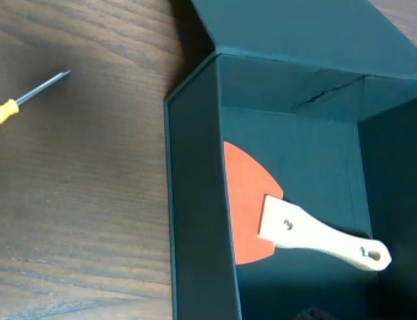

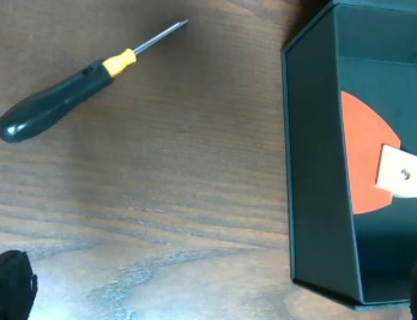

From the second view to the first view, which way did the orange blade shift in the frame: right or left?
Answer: left
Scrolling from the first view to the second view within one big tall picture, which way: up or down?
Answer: down
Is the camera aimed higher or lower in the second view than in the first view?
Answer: lower
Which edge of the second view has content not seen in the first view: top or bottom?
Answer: bottom
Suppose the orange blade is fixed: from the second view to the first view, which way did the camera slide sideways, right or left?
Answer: right
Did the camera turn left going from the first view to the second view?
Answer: yes
